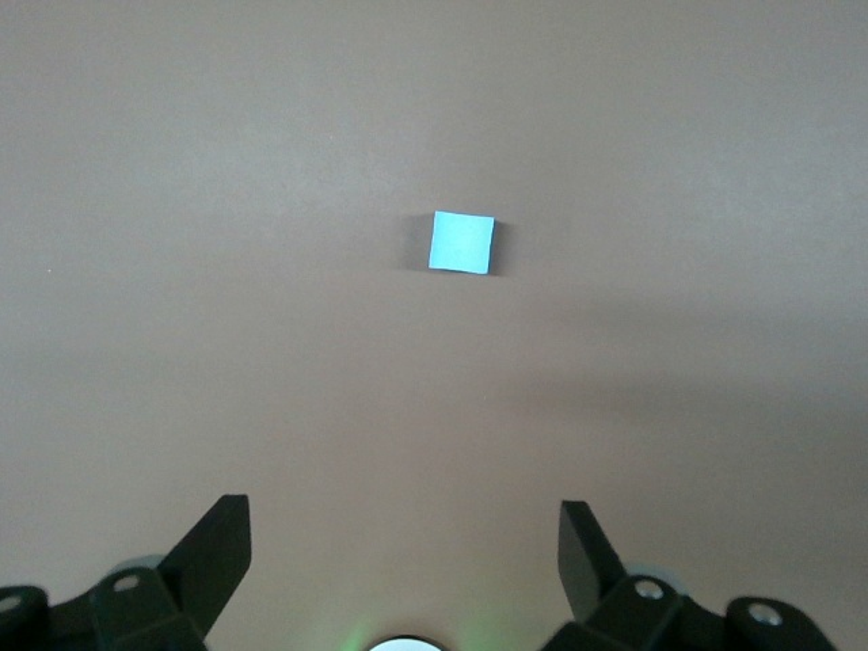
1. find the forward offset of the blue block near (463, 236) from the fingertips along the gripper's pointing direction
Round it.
39 centimeters
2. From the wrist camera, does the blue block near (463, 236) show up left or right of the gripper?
right
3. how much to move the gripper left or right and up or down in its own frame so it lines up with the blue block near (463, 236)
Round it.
right 4 centimeters / up 13 centimeters
